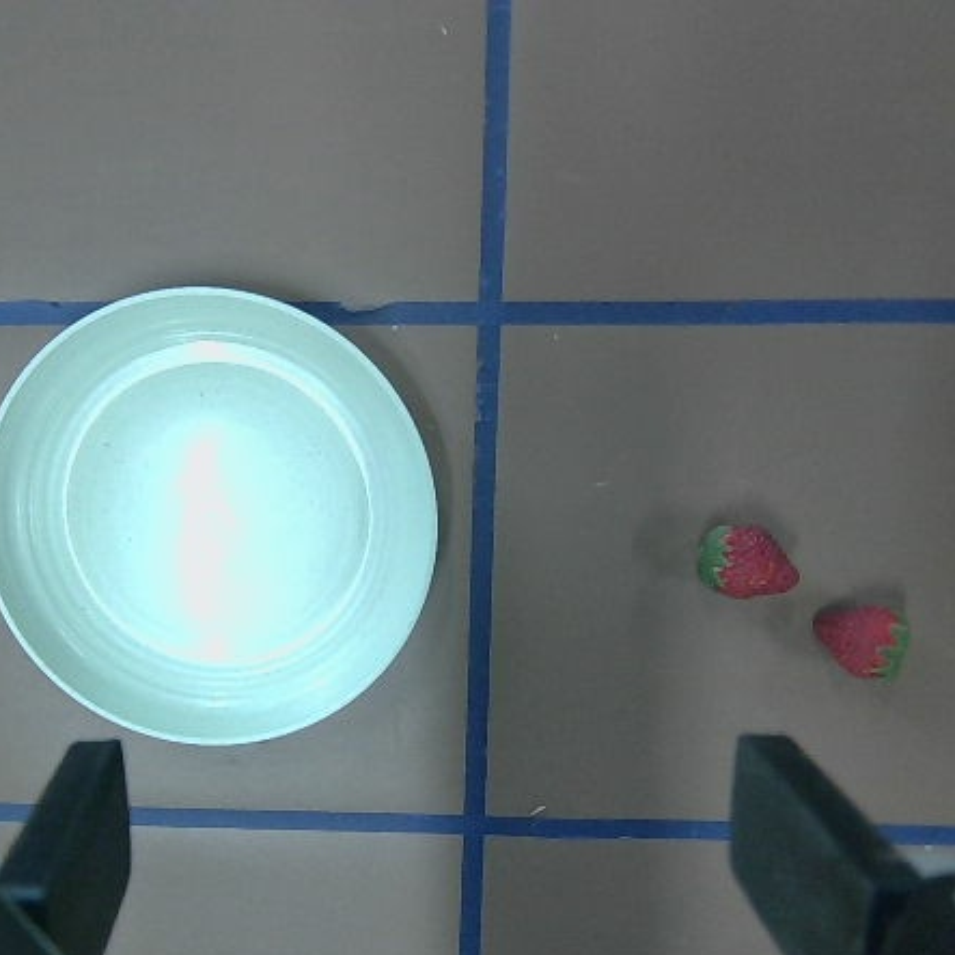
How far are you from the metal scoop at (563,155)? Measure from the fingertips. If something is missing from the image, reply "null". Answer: null
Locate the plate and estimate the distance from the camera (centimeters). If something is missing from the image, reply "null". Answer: (208,511), 44.2cm
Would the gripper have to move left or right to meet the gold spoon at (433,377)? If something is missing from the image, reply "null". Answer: null
